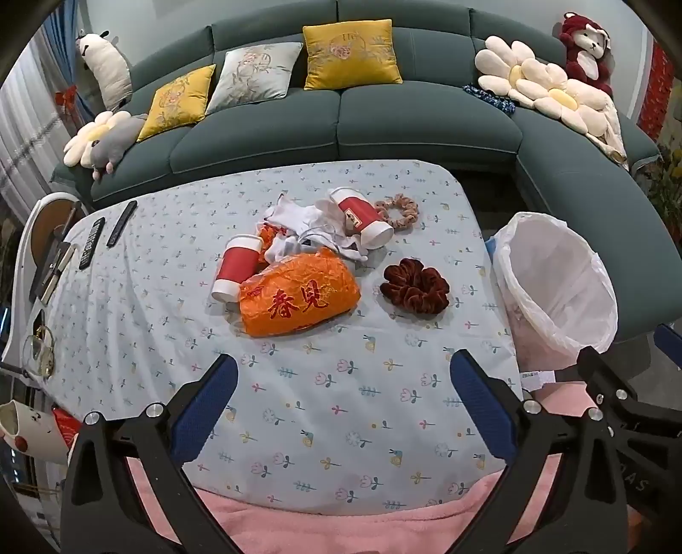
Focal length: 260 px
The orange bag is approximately 83 mm in width.
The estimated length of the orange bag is 141 mm.
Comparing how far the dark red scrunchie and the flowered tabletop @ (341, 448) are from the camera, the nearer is the flowered tabletop.
